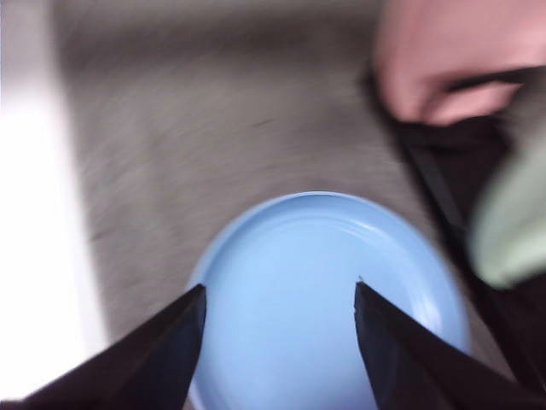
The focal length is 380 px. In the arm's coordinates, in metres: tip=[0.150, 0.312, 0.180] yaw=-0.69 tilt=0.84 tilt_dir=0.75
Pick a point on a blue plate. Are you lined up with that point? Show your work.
Blue plate: at (279, 272)
Spot straight below the gripper: (243, 347)
Error right in the image: about 0.023 m
Error up in the image: about 0.051 m
Image right, in the arm's axes = (cos(yaw), sin(yaw)) = (cos(-0.69), sin(-0.69)) = (0.771, -0.637)
Image up, in the arm's axes = (-sin(yaw), cos(yaw)) = (0.637, 0.771)
Move = error right * image right + error up * image up = 0.023 * (0.771, -0.637) + 0.051 * (0.637, 0.771) = (0.050, 0.025) m
New position = tip + move = (0.150, 0.312) + (0.050, 0.025) = (0.200, 0.337) m
Length of the move = sqrt(0.050^2 + 0.025^2) = 0.056 m
Lined up (within 0.02 m)? 0.056 >= 0.02, so no
